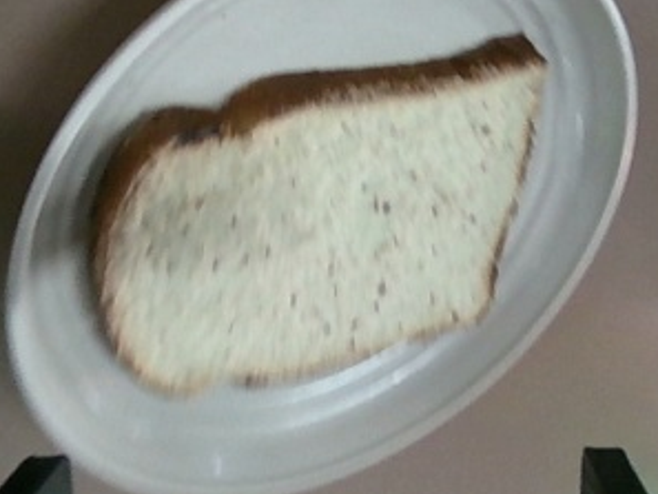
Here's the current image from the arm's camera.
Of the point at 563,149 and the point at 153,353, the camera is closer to the point at 153,353.
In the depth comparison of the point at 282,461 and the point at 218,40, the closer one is the point at 218,40.
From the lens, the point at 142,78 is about 20.4 cm away.
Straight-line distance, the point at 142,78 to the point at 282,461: 15.2 cm.
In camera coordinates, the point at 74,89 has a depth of 20.9 cm.
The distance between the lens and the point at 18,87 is 20.2 cm.
